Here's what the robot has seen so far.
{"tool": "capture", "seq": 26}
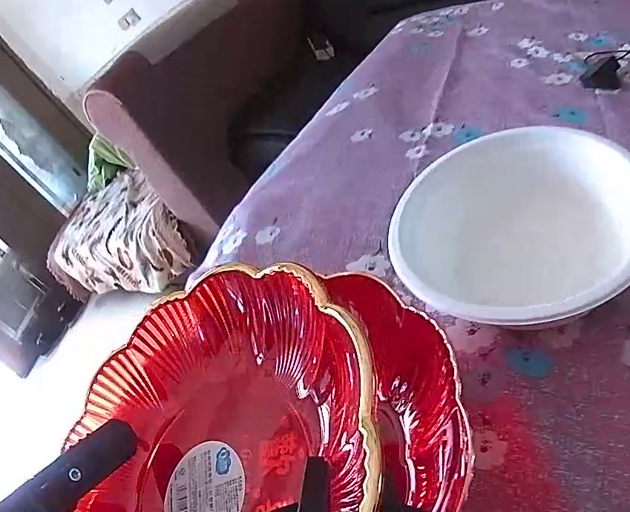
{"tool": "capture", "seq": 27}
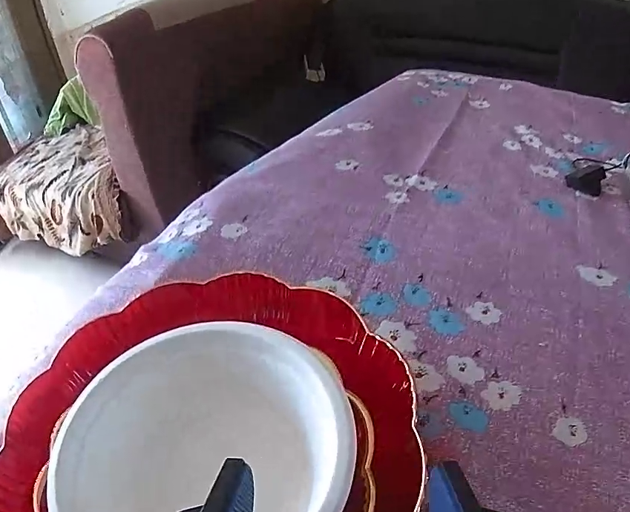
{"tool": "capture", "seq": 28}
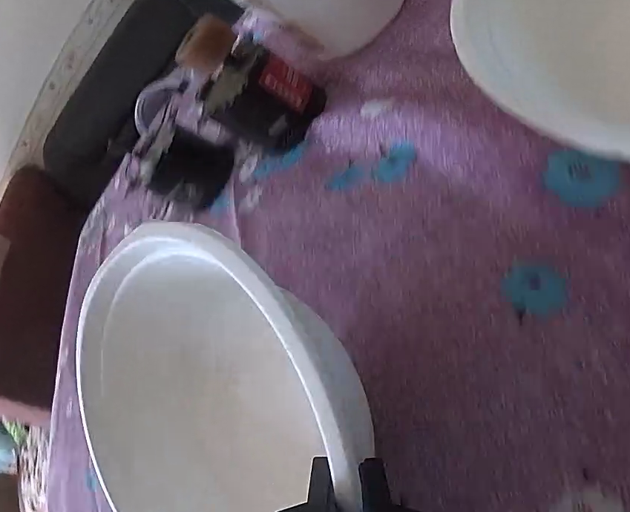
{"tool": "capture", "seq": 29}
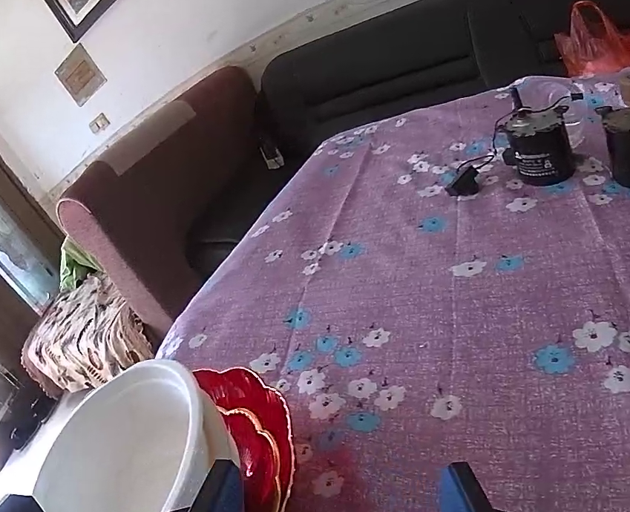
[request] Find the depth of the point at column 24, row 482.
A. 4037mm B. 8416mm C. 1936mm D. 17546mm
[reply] C
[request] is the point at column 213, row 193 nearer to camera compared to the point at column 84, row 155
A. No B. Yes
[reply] B
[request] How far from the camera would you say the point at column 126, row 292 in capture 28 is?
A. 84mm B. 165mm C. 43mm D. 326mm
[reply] B
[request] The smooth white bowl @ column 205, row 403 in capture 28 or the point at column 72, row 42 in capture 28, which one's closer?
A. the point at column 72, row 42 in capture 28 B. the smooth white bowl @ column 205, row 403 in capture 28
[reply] B
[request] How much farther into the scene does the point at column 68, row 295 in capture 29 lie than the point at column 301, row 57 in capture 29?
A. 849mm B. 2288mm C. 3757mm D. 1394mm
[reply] A
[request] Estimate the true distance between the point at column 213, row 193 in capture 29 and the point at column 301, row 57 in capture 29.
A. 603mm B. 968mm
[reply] A
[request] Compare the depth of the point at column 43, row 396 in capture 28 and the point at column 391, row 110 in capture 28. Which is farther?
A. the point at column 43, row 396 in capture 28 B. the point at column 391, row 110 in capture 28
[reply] A
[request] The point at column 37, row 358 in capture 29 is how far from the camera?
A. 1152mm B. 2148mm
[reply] B
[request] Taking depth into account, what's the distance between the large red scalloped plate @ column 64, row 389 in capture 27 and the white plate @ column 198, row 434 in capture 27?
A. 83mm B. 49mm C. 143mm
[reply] A
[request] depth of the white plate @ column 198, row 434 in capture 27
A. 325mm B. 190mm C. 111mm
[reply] B
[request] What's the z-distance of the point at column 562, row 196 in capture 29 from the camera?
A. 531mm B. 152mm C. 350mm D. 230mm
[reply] C
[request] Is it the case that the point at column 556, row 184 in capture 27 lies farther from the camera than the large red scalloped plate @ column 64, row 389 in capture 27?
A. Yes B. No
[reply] A
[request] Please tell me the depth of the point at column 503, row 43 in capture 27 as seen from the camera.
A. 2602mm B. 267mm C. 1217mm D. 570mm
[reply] C
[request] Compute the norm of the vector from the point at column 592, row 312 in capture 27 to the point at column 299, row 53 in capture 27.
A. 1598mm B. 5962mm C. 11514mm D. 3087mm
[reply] A
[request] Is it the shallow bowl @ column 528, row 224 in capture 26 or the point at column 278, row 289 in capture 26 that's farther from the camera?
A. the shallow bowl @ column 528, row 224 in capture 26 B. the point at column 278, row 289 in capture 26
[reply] A
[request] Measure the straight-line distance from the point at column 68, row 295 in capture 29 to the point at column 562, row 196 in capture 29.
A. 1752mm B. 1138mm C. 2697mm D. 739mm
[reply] C
